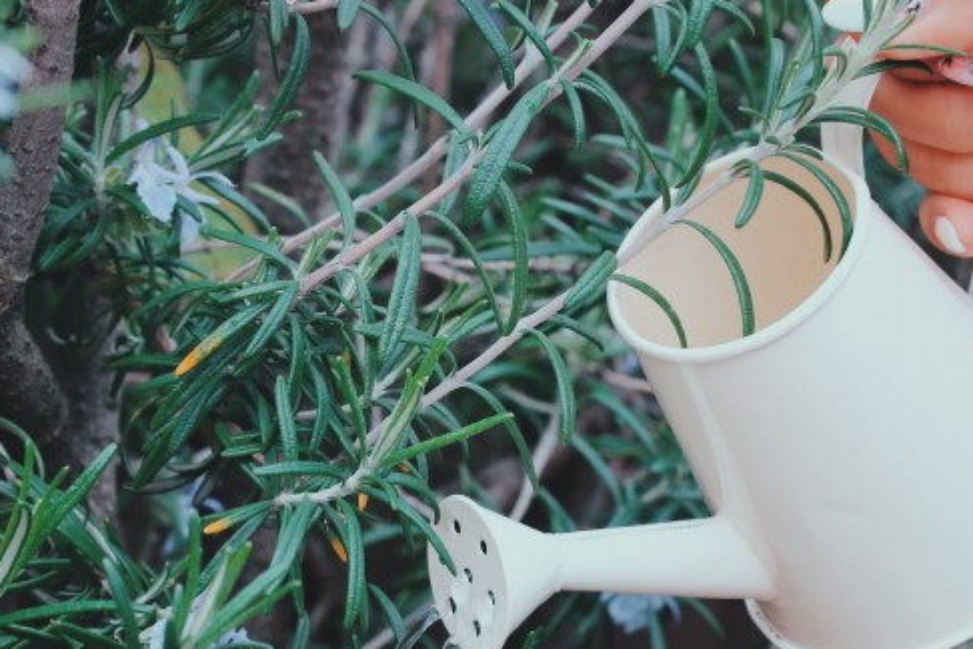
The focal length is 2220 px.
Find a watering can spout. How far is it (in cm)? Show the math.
Position in the image: (573, 561)
Opposite edges: (429, 577), (757, 557)
Size in the image = sqrt((757 - 429)^2 + (577 - 557)^2) = 329 px
Physical size ≈ 5.5 cm
Distance = focal length * physical size / size in the image = 2220 * 5.5 / 329 = 37.1 cm
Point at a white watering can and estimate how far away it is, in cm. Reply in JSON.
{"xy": [819, 439], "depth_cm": 36.8}
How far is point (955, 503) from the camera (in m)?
0.38
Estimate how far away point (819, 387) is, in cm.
36.6
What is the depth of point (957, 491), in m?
0.37
